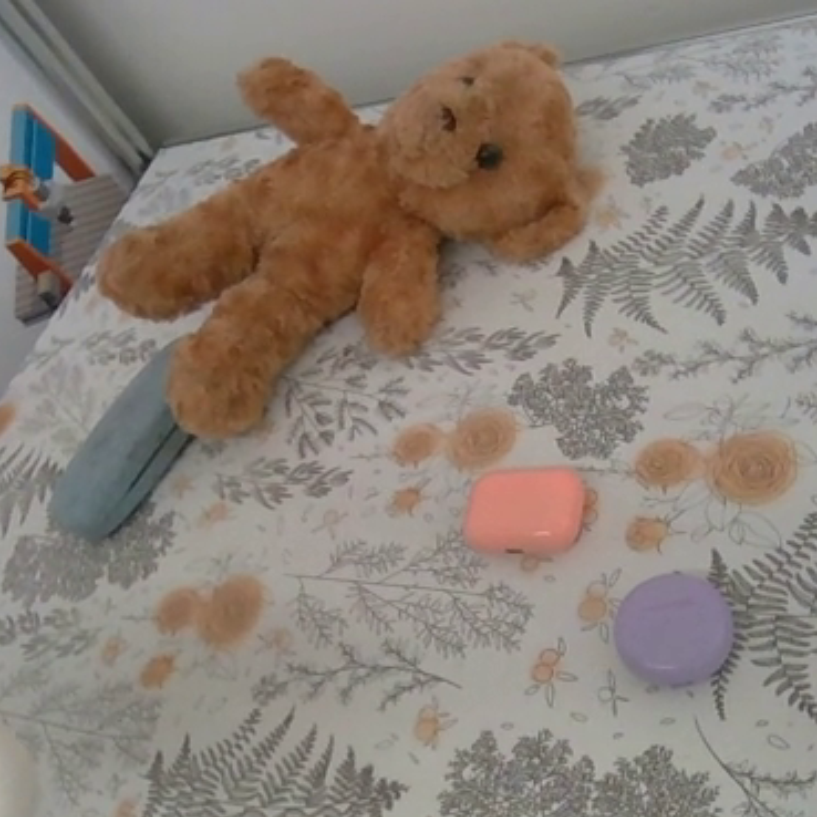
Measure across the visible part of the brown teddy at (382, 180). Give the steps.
True size ~ 30.1 cm
Edges: (143, 318), (561, 77)
Apparent size = sqrt((561 - 143)**2 + (318 - 77)**2) = 482 px
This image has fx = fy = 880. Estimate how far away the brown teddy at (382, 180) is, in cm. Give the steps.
Depth = focal length * true size / apparent size = 880 * 30.1 / 482 = 55.0 cm
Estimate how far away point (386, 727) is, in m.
0.419
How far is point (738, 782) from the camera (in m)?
0.338
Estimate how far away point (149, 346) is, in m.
0.687
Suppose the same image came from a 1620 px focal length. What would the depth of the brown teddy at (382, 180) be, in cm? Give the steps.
Depth = focal length * true size / apparent size = 1620 * 30.1 / 482 = 101.2 cm
